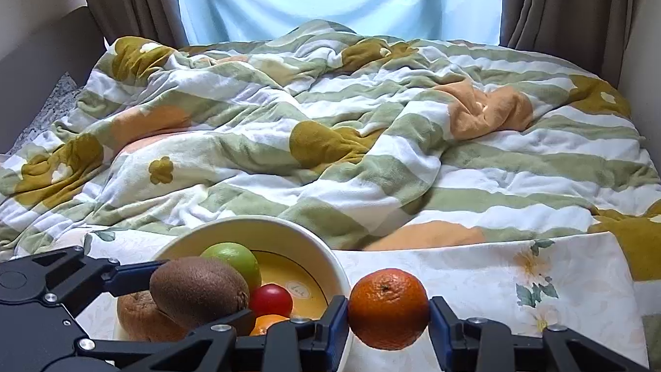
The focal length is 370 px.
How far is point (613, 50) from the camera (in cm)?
93.3
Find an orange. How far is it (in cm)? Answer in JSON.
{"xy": [389, 316], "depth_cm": 12.2}
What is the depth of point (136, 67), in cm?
80.0
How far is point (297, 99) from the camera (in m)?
0.850
